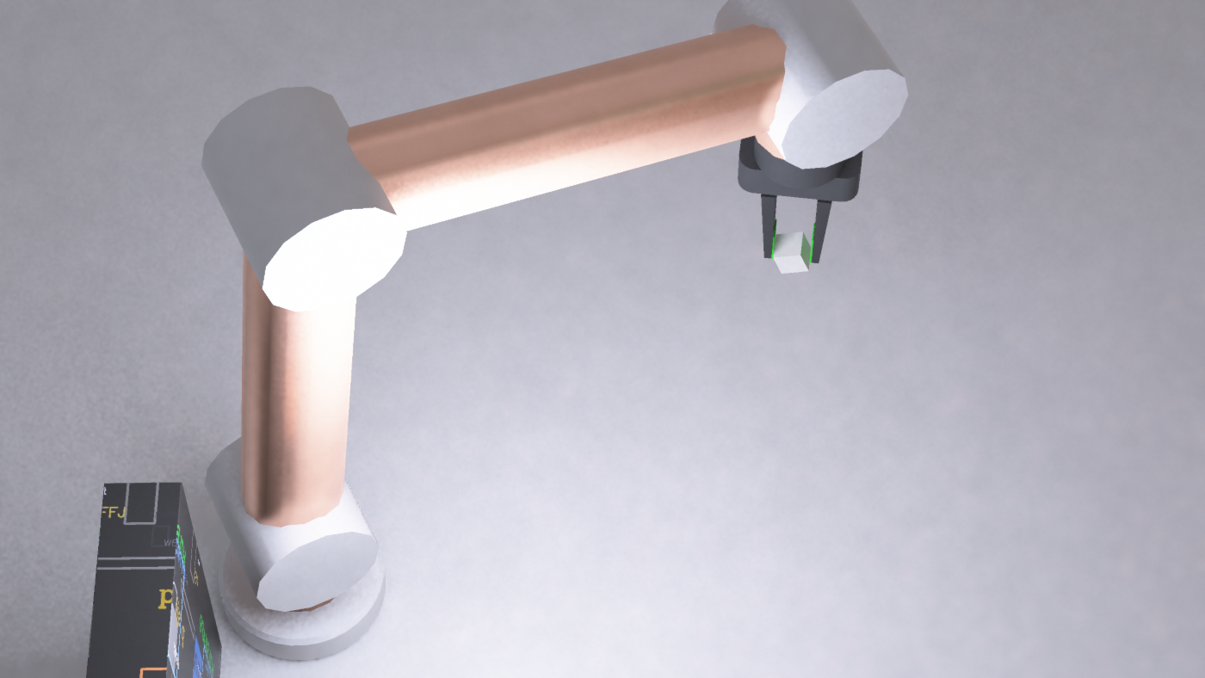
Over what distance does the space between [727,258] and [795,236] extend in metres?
0.275

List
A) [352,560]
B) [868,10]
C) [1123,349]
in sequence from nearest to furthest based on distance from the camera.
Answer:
[352,560]
[1123,349]
[868,10]

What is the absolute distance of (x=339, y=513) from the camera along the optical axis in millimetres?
2189

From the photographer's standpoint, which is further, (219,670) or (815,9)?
(219,670)

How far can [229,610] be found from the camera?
2296 millimetres

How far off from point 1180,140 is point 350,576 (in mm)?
918

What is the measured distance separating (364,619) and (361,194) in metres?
0.557

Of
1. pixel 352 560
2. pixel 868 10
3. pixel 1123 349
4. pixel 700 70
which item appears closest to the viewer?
pixel 700 70

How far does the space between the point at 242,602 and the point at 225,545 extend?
0.084m

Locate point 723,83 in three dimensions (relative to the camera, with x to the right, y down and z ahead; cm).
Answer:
(8.7, -18.3, 198.4)

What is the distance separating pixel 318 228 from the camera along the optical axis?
72.37 inches

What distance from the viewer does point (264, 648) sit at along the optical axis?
229.7cm

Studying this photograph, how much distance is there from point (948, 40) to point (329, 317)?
92.7 cm

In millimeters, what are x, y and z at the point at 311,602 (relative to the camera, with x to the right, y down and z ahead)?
(-237, 214, 2244)

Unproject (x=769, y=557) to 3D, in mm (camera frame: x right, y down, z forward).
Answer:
(142, 187, 2362)

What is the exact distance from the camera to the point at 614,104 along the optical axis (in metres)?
1.953

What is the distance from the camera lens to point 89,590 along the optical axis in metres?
2.341

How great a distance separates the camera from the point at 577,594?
7.683ft

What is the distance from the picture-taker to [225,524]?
7.298 feet

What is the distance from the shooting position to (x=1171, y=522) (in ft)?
7.821

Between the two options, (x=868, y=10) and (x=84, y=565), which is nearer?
(x=84, y=565)

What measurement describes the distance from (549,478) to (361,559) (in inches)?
9.40
